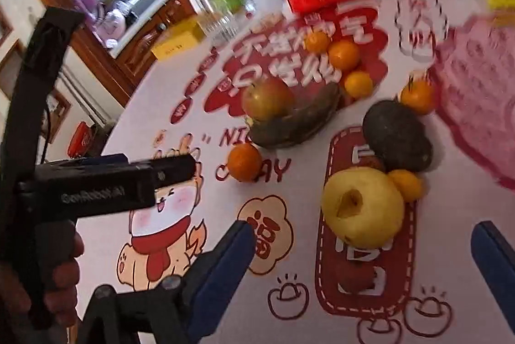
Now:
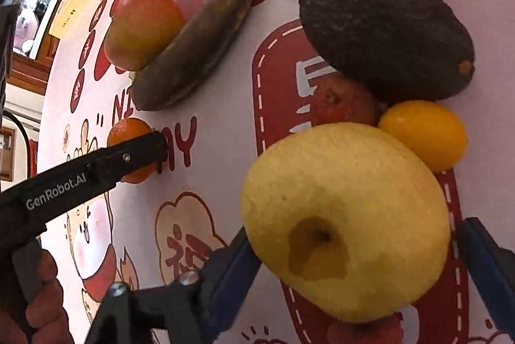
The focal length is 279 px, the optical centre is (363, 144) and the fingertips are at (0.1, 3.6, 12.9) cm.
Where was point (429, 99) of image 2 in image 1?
[409, 170]
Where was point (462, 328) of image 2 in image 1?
[407, 289]
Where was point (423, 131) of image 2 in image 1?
[404, 182]
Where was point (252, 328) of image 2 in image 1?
[286, 275]
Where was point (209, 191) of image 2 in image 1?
[289, 197]
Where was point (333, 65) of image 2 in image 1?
[373, 150]
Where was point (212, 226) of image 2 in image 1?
[285, 215]
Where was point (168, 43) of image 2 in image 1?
[284, 114]
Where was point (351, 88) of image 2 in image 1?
[377, 161]
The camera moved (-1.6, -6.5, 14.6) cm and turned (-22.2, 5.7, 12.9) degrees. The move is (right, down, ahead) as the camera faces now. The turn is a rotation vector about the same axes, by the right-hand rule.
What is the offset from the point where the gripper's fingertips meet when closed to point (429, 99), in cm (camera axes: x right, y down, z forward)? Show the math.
Match in image 1: (409, 170)
Lens distortion: small
With the camera's turn undone = (409, 170) rotated by (22.2, -5.7, -12.9) degrees = (374, 52)
Shift in x = 374 - 429 = -55 px
Pixels from centre = 374 - 363 = 11 px
Depth = (focal length * move right - pixels from centre * move ahead) / shift = (279 * (-1.6) - 11 * 14.6) / (-55) = (-446.4 - 160.6) / (-55) = -607 / (-55) = 11.0 cm
Right of the camera = (x - centre x) * depth / focal length = (429 - 363) * 11.0 / 279 = 2.6 cm
Down from the camera = (y - centre y) * depth / focal length = (99 - 144) * 11.0 / 279 = -1.8 cm
From the fingertips = (right, down, depth) - fingertips = (2.6, -1.8, 11.0) - (0.1, 3.6, 12.9) = (2.5, -5.4, -1.9) cm
Between the fingers? no
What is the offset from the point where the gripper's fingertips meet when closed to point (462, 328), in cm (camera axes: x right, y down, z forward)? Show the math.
Match in image 1: (407, 289)
Lens distortion: too large to triangulate
Depth by eye ≈ 11.1 cm
Right of the camera ≈ 5.0 cm
Down from the camera ≈ 9.2 cm
From the fingertips = (right, down, depth) - fingertips = (5.0, 9.2, 11.1) - (0.1, 3.6, 12.9) = (4.9, 5.6, -1.8) cm
Between the fingers? no
